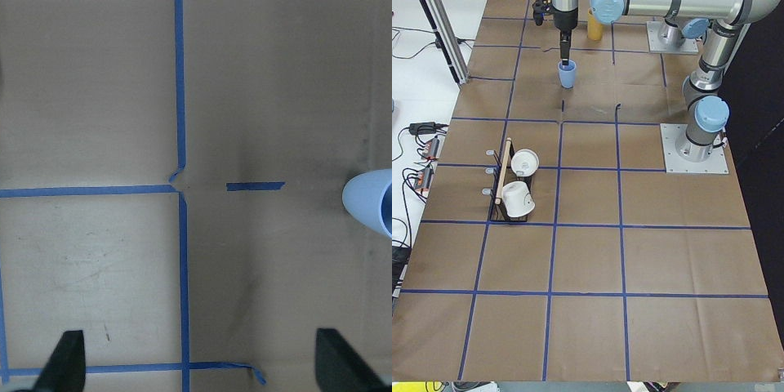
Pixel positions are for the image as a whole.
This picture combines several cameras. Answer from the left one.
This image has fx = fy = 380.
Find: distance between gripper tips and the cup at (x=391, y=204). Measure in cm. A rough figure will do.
40
